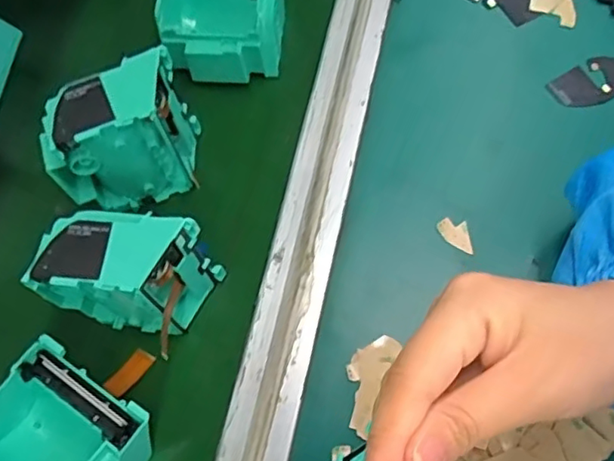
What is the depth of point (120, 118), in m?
0.316
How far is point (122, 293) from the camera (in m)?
0.287
